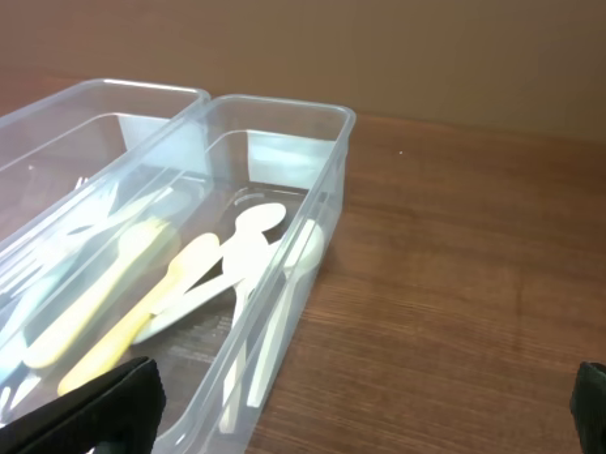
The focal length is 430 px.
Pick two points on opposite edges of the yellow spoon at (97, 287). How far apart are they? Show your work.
Real size ≈ 15.4 cm
Edges: (31, 367), (154, 219)
Size in pixels = √((154 - 31)² + (367 - 219)²) = 192 px
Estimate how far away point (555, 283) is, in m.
0.35
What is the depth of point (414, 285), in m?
0.34
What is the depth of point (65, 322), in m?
0.29
